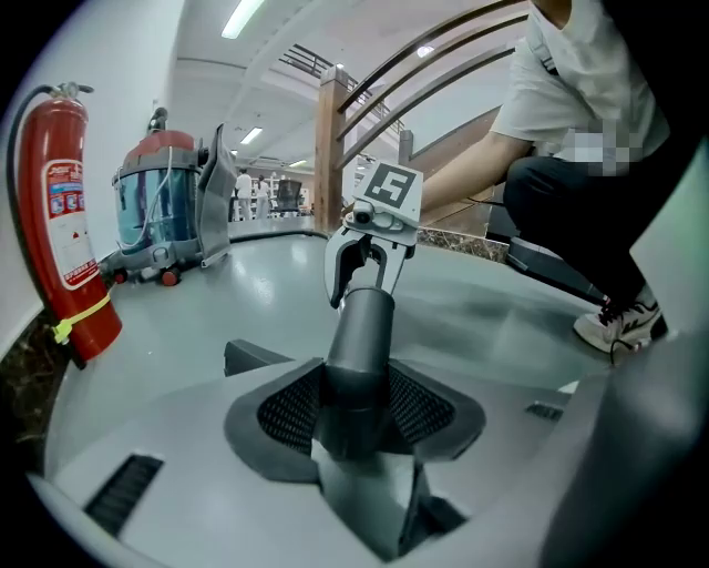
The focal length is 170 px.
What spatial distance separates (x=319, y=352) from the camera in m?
0.204

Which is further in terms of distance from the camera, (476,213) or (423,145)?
(423,145)

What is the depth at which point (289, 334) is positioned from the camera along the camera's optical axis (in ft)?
0.754

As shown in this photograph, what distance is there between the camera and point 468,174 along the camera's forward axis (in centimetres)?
24.1

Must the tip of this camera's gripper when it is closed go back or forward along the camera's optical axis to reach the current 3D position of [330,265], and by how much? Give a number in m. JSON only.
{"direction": "forward", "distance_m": 0.112}

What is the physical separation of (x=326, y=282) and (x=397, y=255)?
0.324 ft

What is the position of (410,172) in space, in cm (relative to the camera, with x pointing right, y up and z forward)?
(6.9, 13.3, 18.0)

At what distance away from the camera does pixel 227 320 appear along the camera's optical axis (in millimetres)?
240

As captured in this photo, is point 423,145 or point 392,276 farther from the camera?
point 423,145

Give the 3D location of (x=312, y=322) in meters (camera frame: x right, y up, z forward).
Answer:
(-0.066, -0.067, 0.261)

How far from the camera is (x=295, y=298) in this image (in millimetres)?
324

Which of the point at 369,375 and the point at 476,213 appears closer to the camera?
the point at 369,375

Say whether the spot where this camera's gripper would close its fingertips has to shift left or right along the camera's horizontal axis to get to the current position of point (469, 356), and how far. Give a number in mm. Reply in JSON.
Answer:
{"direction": "right", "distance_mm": 154}

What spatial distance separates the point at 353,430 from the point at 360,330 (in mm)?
60

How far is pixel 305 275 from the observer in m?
0.433

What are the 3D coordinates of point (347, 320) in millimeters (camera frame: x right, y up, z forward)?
(-5, -26, 108)

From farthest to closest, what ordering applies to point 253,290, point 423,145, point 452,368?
point 423,145 → point 253,290 → point 452,368

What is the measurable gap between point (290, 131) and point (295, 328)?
559.2 cm

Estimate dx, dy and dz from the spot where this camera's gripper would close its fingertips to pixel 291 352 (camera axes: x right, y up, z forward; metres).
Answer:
(-0.088, -0.039, 0.089)

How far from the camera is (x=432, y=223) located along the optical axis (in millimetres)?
910

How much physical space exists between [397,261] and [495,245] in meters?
0.850

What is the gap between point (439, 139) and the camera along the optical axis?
1649mm

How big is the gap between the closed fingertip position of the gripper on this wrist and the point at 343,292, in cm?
12.8

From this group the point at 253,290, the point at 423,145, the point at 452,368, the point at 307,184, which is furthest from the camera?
the point at 307,184

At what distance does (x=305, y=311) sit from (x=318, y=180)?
3.881 feet

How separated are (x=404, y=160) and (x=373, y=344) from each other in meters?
2.606

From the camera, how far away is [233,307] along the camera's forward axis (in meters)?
0.273
